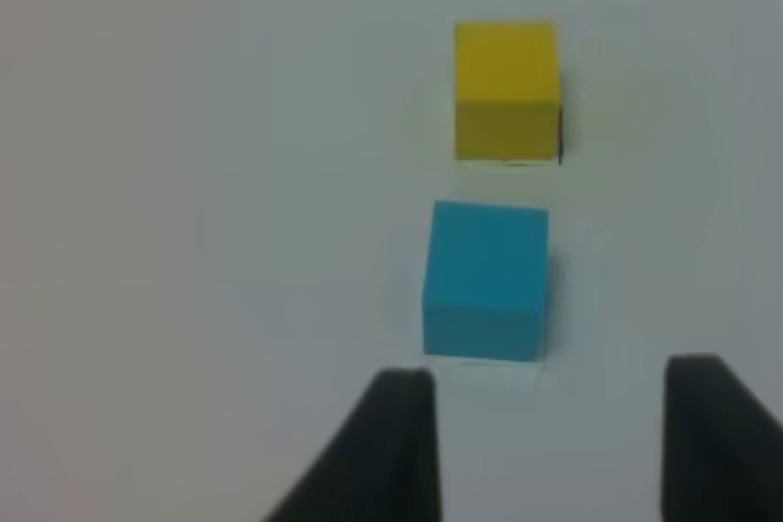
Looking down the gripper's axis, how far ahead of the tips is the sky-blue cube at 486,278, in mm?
Roughly 220 mm ahead of the tips.
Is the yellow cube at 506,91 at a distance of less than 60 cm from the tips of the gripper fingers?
yes
